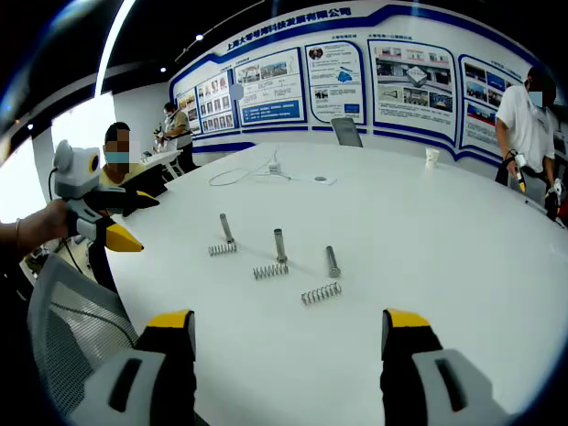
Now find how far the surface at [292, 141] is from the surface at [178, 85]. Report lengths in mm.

3306 millimetres.

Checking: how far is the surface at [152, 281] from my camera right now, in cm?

27.0 centimetres.

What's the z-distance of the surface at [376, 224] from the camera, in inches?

14.0 inches.

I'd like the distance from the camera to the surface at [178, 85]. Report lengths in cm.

322.7 centimetres.

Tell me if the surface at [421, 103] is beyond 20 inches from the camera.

Yep.

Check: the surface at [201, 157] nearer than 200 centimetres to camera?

Nope.

